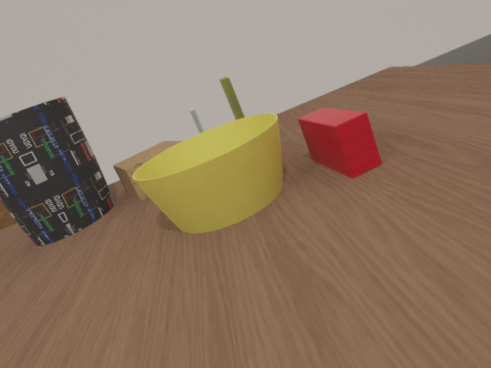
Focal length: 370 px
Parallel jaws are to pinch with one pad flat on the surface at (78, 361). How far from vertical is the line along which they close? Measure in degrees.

About 0 degrees.

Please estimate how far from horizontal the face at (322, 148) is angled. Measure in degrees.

About 90 degrees.

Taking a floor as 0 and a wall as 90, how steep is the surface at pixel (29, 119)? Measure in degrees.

About 90 degrees.

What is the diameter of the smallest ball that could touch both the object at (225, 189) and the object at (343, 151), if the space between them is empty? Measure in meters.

About 0.026 m.

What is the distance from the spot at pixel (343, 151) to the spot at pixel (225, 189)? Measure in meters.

About 0.101 m.

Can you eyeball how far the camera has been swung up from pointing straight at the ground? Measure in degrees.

About 72 degrees.

